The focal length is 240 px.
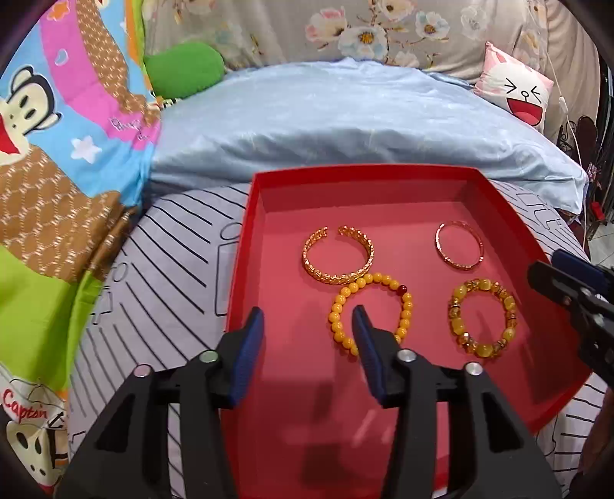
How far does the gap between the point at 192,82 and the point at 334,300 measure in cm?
90.8

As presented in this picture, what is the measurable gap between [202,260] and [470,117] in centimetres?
61.9

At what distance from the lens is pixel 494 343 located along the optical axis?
127mm

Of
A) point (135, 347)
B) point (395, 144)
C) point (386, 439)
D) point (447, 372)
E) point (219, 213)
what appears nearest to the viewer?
point (447, 372)

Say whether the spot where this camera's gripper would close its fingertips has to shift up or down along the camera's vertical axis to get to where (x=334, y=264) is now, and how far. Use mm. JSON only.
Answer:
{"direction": "up", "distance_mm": 23}

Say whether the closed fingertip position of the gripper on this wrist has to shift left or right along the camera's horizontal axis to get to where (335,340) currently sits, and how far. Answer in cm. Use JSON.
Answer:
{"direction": "right", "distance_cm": 2.0}

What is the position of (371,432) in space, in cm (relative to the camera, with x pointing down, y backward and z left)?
(11.0, -10.7, -3.9)

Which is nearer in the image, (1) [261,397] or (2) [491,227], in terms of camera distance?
(1) [261,397]

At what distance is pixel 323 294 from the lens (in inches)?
6.87

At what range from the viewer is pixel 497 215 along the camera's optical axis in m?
0.177

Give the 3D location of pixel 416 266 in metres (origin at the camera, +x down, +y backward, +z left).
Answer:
(0.014, -0.183, -0.093)

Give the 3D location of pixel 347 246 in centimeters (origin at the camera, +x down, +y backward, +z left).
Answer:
(-0.3, -20.2, -3.5)

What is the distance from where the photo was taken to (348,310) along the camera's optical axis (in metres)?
0.164

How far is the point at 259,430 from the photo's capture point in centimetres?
11.2

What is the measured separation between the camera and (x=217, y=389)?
0.065 m

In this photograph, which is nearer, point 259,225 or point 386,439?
point 386,439

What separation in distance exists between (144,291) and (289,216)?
0.162 meters

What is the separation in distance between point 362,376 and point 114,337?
0.212 metres

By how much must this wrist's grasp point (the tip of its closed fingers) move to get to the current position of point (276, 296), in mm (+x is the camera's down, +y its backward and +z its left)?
(1, -45, 23)

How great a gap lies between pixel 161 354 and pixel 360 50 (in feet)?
3.892

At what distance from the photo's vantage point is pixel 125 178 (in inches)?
10.42

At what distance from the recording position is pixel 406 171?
207 mm

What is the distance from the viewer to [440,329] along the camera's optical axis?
0.480ft

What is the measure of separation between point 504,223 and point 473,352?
13.0 cm

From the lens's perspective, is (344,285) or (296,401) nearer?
(296,401)

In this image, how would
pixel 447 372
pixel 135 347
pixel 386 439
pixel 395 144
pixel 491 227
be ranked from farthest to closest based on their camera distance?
1. pixel 395 144
2. pixel 491 227
3. pixel 135 347
4. pixel 386 439
5. pixel 447 372

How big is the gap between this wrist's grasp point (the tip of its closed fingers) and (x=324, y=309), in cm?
3.9
